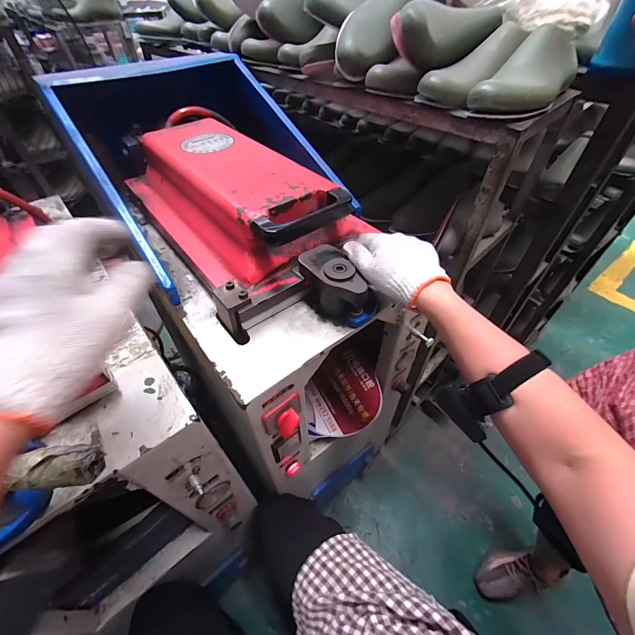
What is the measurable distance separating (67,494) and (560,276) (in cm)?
136.5

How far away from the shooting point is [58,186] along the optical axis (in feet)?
5.300

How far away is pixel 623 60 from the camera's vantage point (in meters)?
0.504

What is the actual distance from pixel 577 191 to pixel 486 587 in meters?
1.070

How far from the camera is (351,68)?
1.750ft

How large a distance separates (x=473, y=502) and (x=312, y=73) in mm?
1301

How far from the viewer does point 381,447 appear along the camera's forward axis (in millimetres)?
1144

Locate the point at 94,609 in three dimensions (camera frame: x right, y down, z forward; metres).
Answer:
(-0.375, 0.492, 0.542)

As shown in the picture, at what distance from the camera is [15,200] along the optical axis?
62.2cm

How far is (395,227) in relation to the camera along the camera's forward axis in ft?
2.215

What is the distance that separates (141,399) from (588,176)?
855 millimetres

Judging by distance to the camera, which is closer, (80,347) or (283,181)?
(80,347)

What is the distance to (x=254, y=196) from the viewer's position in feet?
1.498

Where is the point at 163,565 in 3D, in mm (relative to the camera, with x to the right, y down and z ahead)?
(-281, 452, 588)

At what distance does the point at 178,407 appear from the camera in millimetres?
386

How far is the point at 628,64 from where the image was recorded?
0.501 metres

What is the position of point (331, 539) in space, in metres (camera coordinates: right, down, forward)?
(0.023, 0.379, 0.550)

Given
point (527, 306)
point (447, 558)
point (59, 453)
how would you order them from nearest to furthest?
point (59, 453) < point (447, 558) < point (527, 306)

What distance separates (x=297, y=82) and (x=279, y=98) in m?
0.653

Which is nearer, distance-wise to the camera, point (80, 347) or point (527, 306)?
point (80, 347)

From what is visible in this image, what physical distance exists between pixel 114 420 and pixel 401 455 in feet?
3.415

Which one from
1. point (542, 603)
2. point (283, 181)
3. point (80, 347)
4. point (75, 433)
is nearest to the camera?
point (80, 347)
